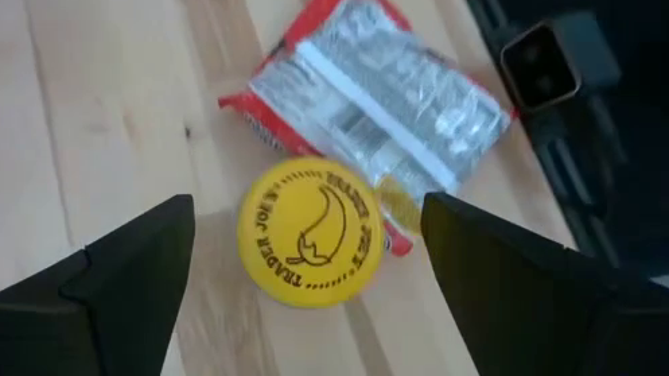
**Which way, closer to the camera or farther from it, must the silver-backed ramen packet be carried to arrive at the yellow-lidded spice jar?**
Closer

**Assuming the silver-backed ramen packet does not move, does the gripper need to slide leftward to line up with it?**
No

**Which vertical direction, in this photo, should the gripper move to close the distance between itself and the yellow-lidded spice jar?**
Down

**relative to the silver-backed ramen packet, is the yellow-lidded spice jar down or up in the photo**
Down

